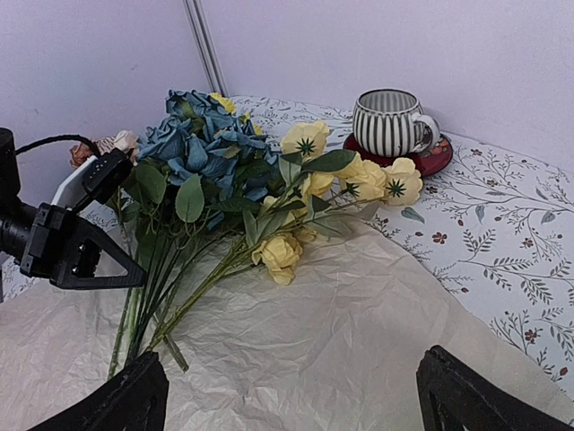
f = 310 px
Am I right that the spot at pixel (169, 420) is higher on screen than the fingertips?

No.

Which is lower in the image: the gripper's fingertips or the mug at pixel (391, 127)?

The gripper's fingertips are lower in the image.

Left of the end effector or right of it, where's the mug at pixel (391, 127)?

The answer is right.

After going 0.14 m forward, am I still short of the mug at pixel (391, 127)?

yes

